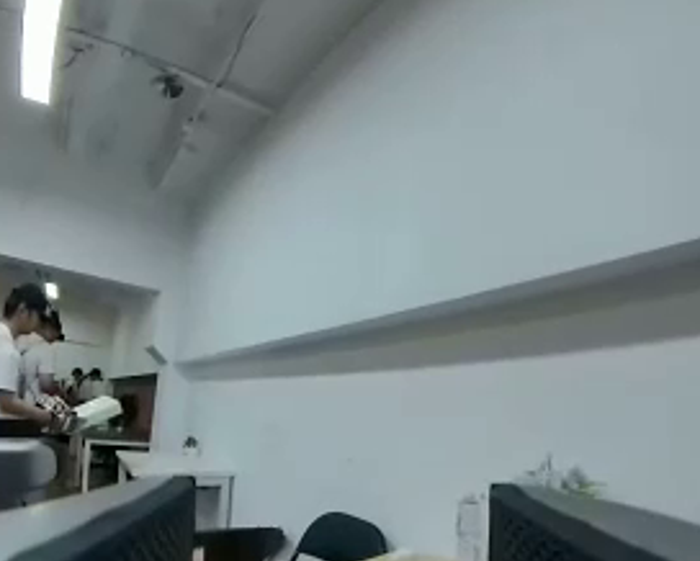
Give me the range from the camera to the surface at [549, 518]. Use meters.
Approximately 0.065 meters.

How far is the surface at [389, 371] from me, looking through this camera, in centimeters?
Maybe 137.3 centimeters.

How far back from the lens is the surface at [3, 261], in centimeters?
Somewhere near 282.7 centimeters.

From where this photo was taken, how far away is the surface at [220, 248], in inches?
Approximately 107.9 inches.

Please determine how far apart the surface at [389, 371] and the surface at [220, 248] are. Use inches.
The distance is about 72.5 inches.

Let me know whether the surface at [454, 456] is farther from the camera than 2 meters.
no

